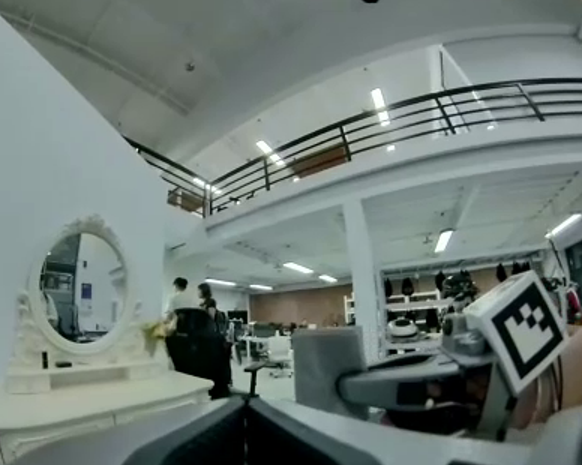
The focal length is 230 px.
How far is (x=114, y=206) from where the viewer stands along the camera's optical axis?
3.545 feet

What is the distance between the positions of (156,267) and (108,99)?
17.238 ft

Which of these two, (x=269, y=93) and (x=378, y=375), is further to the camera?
(x=269, y=93)

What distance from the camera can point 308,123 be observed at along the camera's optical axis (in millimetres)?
4993

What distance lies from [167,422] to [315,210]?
2931mm

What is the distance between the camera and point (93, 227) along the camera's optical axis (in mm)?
919

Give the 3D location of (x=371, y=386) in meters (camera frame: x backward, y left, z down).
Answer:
(-0.154, -0.070, 0.120)

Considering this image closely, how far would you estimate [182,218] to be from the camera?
3.46m

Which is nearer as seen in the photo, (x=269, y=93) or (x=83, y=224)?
(x=83, y=224)

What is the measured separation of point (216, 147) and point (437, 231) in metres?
5.10

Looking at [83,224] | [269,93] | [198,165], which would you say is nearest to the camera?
[83,224]

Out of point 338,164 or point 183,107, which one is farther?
point 183,107

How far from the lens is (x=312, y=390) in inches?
6.70

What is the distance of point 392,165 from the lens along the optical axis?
2632 millimetres

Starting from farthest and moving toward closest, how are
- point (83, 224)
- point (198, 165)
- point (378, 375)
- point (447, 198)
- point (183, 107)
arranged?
point (198, 165), point (183, 107), point (447, 198), point (83, 224), point (378, 375)

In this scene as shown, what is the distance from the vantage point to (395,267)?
8.142ft

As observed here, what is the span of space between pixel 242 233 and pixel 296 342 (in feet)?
11.11

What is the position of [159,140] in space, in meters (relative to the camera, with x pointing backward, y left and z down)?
(-5.205, 3.221, -2.522)

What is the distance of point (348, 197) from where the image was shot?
9.237 feet

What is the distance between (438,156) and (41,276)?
346.1cm

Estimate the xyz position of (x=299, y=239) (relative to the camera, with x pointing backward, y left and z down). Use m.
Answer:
(-4.521, -0.165, 0.128)

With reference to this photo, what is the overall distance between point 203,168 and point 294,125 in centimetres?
238.8

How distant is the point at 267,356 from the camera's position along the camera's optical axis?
194.46 inches
